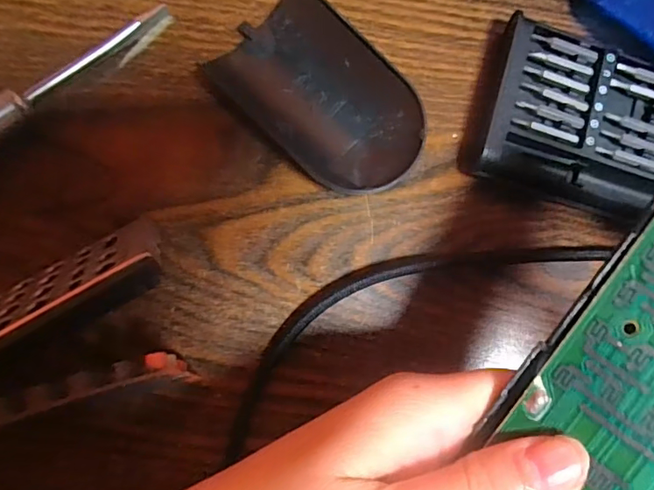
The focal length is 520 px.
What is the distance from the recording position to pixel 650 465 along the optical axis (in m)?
0.111

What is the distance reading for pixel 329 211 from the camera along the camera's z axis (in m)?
0.198

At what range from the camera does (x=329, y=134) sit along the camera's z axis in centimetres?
19.5

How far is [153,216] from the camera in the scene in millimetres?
189

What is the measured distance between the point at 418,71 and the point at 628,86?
0.082m

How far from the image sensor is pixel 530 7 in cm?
21.1

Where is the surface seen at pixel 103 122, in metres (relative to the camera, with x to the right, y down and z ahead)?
(-0.077, -0.042, 0.191)

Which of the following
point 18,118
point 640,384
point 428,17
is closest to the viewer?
point 640,384

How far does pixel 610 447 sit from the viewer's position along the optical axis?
11.5 cm

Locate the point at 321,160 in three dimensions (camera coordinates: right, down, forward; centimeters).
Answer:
(-0.2, -3.0, 19.0)

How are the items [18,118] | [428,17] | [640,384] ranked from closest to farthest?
[640,384], [18,118], [428,17]

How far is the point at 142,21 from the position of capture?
194mm

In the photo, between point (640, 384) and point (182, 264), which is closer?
point (640, 384)

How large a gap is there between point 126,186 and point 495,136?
5.24 inches

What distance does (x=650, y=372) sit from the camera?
0.114 meters

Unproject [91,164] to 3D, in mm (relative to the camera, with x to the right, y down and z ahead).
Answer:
(-81, -28, 189)

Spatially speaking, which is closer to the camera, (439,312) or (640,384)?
(640,384)

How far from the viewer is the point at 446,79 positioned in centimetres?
20.6

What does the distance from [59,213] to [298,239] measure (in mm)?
81

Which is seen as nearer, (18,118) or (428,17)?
(18,118)

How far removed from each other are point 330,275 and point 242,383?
0.050 meters

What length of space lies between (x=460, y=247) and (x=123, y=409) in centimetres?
13.2

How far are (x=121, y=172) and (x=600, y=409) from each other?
16.7 cm
